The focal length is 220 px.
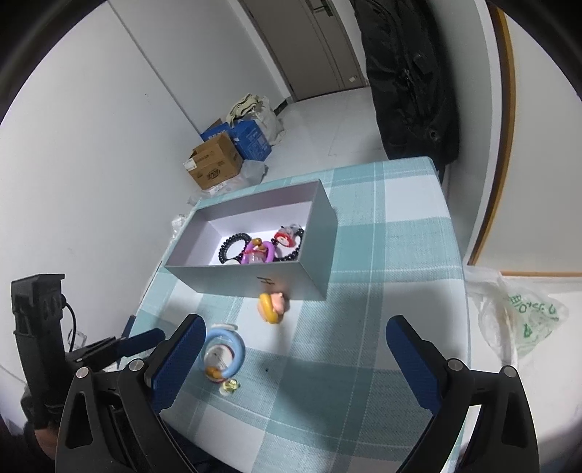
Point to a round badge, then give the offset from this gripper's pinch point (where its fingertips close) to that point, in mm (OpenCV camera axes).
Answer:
(222, 351), offset (-77, 64, 73)

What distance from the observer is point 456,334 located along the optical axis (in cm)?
13.0

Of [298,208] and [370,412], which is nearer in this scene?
[370,412]

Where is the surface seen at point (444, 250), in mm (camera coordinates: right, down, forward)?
(134, -2, 173)

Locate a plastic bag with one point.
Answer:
(517,317)

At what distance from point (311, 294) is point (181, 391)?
185 millimetres

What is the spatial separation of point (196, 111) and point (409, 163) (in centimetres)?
145.8

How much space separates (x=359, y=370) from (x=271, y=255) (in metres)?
0.14

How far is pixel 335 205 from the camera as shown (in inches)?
10.65

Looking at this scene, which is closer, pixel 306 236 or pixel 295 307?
pixel 306 236

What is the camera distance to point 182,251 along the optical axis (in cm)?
25.9

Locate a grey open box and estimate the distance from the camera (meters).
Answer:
(251, 280), 0.195 meters

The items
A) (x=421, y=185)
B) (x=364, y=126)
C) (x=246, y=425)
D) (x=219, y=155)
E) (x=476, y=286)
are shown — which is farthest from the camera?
(x=364, y=126)

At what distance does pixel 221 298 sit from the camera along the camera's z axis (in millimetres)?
252

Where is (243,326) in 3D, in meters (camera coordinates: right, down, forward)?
(-0.054, 0.076, 0.216)

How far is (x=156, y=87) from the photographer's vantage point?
2.762 ft

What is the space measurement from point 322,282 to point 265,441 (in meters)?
0.15

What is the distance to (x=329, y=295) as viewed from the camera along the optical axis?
0.20 metres

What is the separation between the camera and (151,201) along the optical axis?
0.98m

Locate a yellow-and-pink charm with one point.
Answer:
(273, 306)

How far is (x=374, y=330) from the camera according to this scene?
163 mm
